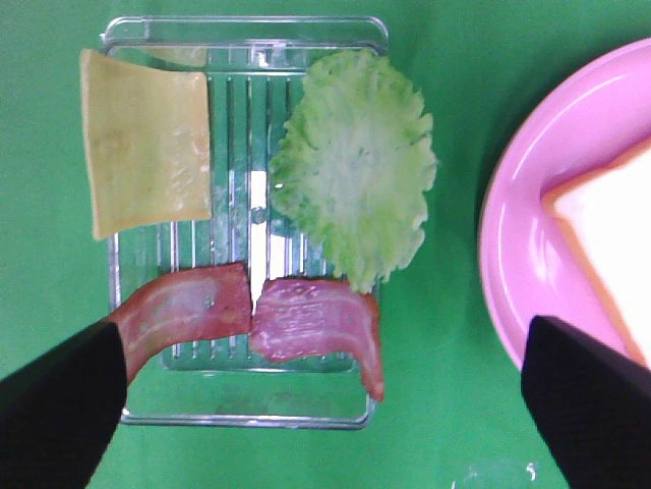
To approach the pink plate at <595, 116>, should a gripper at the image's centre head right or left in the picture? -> right
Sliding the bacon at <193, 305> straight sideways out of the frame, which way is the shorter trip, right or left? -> left
